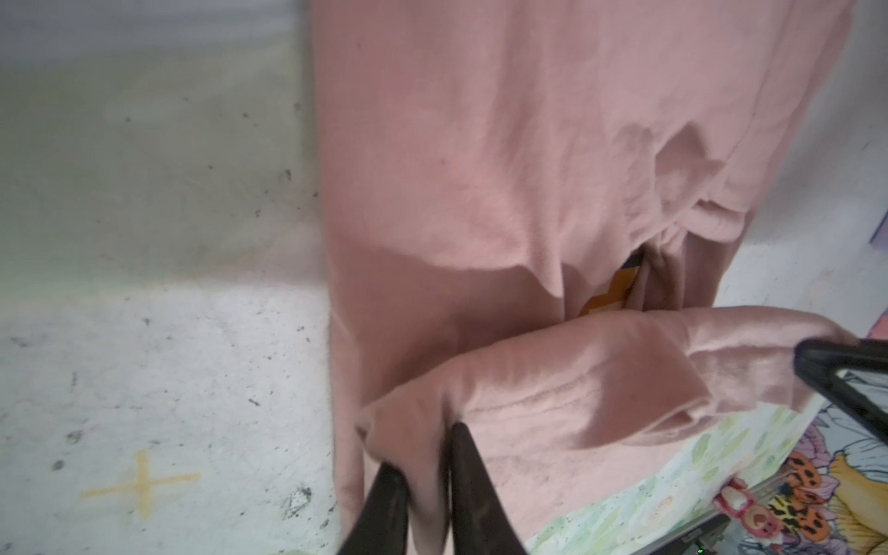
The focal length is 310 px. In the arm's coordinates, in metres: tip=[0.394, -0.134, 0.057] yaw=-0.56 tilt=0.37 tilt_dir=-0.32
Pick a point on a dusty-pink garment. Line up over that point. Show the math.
Dusty-pink garment: pixel (538, 137)
Where the gripper would land: (430, 447)
Error right in the image ≈ 0.043 m
Error up in the image ≈ 0.081 m
Image right, in the arm's axes = (cos(yaw), sin(yaw)) = (cos(-0.56), sin(-0.56)) = (0.847, -0.531)
Image up, in the arm's axes = (-sin(yaw), cos(yaw)) = (0.531, 0.847)
Move = error right × image right + error up × image up = 0.043 × (0.847, -0.531) + 0.081 × (0.531, 0.847) = (0.079, 0.046) m
Goal = tip + move = (0.394, -0.134) + (0.079, 0.046) = (0.473, -0.088) m
Length of the move = √(0.079² + 0.046²) = 0.091 m
Lined up to begin with (within 0.02 m)? 0.091 ≥ 0.02, so no
